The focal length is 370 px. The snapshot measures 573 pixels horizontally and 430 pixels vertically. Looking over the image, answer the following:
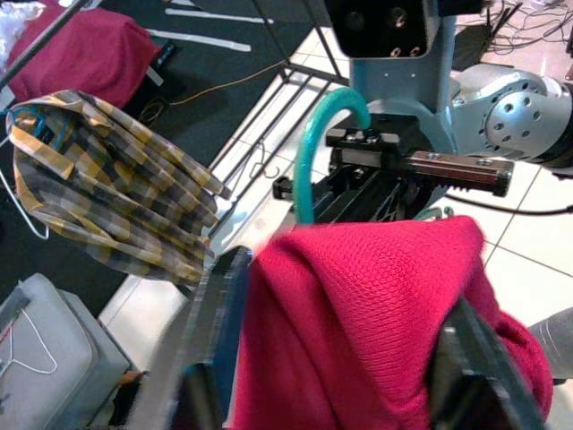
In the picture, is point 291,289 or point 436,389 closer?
point 436,389

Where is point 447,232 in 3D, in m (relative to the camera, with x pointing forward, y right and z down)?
(0.089, 0.040, 0.005)

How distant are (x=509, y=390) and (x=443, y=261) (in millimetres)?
28

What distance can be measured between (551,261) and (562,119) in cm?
89.7

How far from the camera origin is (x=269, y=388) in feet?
0.347

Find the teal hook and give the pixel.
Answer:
[318, 134]

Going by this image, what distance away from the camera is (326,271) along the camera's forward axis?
3.22 inches

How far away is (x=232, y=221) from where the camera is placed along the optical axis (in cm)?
148.4

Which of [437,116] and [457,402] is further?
[437,116]

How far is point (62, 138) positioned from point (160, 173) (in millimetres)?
294

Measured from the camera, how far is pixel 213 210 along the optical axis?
1.378m

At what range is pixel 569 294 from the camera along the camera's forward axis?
92.5 centimetres

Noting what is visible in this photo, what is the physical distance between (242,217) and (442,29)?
133.2cm

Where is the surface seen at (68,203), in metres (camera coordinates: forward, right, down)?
(0.898, -0.549, -0.024)

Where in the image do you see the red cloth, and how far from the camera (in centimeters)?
(377, 313), 7.0 centimeters

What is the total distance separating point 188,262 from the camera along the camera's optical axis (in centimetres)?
118.7

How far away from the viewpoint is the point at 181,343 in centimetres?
7.0

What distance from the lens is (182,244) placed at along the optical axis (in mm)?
1196

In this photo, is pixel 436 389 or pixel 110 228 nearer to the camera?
pixel 436 389
